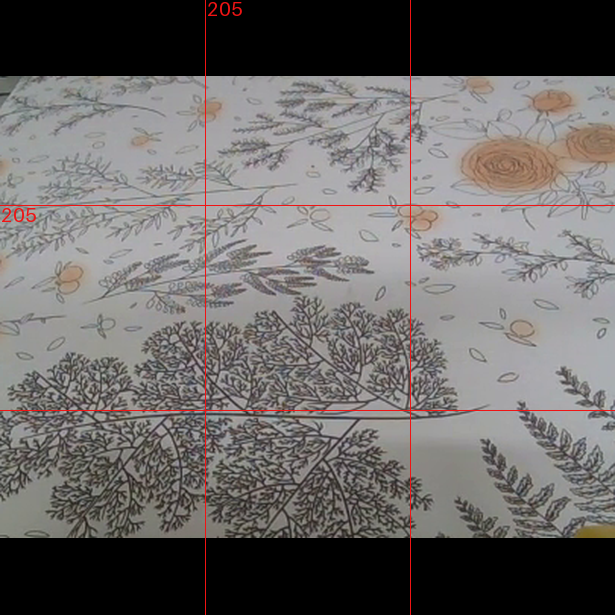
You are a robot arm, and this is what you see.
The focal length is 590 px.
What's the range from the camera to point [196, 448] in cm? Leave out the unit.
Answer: 18.2
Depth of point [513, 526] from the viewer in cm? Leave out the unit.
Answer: 15.9
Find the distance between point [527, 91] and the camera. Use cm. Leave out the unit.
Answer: 30.5
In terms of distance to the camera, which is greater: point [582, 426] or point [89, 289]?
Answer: point [89, 289]
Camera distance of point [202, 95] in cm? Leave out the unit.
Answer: 33.4
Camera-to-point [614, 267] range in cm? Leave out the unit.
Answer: 22.1
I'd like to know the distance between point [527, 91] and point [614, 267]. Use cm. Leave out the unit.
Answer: 12.5
